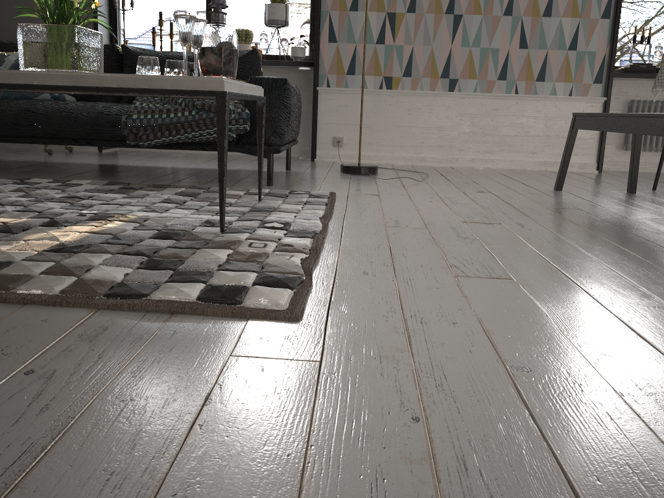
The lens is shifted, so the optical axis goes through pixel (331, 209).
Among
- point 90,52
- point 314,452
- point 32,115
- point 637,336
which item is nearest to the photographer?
point 314,452

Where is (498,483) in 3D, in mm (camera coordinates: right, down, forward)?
(196, 321, 674)

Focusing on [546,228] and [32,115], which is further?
[32,115]

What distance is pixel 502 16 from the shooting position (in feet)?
14.7

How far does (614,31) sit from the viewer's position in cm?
444

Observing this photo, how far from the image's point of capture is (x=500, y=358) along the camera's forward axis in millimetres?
1024

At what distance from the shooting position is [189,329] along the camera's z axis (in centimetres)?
110

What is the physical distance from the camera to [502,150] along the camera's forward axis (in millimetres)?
4651

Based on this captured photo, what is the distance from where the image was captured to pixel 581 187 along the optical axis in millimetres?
3576

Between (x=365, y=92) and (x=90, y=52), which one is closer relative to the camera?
(x=90, y=52)

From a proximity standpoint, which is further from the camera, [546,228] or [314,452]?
[546,228]

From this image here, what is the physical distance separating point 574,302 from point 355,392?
0.72m

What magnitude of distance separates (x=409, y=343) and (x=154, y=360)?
0.46 m

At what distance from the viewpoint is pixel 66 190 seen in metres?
2.60

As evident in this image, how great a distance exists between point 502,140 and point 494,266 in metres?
3.22

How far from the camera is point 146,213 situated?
6.98 ft

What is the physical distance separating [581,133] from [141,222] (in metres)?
3.79

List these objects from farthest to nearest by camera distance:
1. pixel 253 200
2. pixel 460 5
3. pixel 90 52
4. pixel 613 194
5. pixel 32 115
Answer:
1. pixel 460 5
2. pixel 613 194
3. pixel 32 115
4. pixel 253 200
5. pixel 90 52

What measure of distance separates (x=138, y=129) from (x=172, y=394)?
2373mm

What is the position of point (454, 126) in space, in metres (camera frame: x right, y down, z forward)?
(0.99, -0.68, 4.64)

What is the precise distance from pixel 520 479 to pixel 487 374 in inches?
10.9

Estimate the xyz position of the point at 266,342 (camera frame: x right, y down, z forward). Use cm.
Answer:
(-12, 24, 105)

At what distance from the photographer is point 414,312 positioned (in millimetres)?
1238
